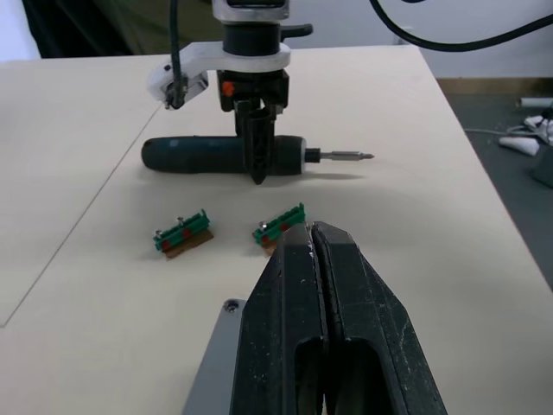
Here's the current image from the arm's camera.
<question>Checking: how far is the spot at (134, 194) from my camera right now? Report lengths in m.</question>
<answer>About 0.357m</answer>
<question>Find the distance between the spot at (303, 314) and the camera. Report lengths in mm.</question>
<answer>About 61mm</answer>
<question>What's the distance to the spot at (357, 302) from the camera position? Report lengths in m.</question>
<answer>About 0.063m</answer>
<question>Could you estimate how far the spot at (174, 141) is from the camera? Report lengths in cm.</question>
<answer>About 35.8cm</answer>
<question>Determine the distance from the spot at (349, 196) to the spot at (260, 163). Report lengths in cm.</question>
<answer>About 9.2cm</answer>
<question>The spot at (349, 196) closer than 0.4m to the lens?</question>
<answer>Yes</answer>
